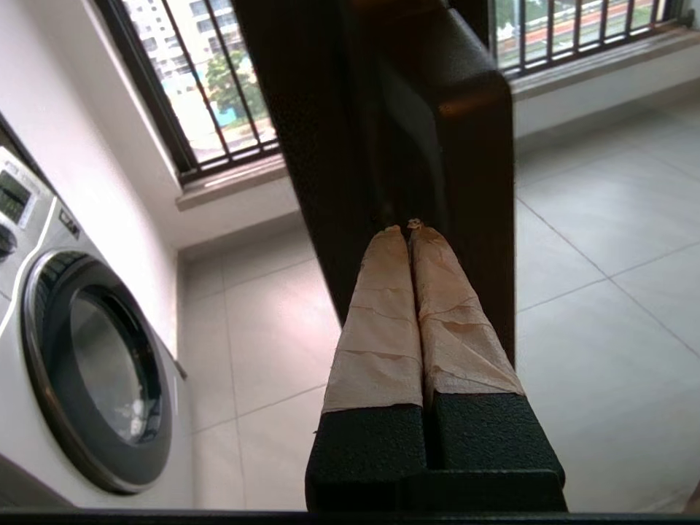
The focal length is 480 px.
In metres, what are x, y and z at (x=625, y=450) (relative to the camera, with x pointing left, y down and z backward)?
(-0.639, 0.439, -1.072)

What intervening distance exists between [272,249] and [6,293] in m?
1.207

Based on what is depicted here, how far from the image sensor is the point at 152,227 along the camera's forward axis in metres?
1.781

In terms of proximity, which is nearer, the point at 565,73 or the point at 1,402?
the point at 1,402

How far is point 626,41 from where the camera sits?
6.754 feet

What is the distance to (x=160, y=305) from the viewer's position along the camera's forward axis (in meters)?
1.531

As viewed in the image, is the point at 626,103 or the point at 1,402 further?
the point at 626,103

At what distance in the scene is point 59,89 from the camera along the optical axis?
1.405 m

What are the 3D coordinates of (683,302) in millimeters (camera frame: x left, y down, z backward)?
(-958, 117, -1326)

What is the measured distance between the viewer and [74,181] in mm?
1261

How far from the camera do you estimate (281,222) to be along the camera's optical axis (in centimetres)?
201.3

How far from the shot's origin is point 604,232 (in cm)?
160.9

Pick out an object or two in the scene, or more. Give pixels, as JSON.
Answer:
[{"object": "black bar handle", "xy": [475, 146]}]

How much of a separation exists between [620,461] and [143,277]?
138.7cm

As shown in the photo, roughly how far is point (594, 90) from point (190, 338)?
1939 mm

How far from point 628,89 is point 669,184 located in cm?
59.5

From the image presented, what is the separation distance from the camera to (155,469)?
953mm
